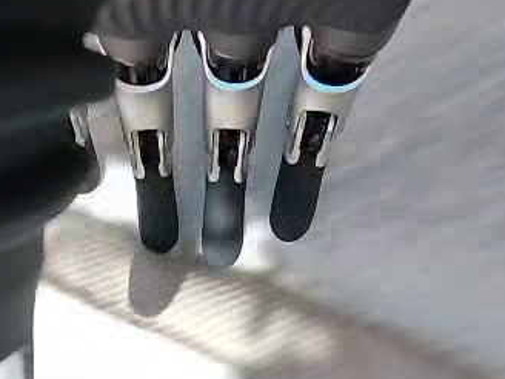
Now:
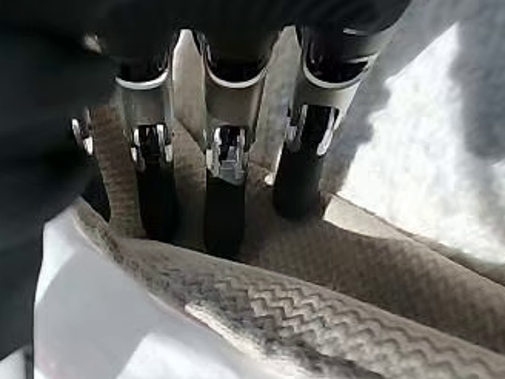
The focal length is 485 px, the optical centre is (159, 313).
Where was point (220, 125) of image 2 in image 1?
on the gripper
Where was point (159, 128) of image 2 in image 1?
on the gripper
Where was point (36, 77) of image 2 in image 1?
on the gripper
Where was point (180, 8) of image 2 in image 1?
on the gripper
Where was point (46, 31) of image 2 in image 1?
on the gripper
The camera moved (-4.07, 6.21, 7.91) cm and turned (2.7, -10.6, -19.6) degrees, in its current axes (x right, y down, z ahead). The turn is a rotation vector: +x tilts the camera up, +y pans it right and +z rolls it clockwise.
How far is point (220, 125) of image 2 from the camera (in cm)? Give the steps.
Match in image 1: it moves with the camera, so can't triangulate
Estimated depth ≈ 13.1 cm
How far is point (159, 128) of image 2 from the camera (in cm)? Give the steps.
Match in image 1: it moves with the camera, so can't triangulate
Estimated depth ≈ 13.8 cm
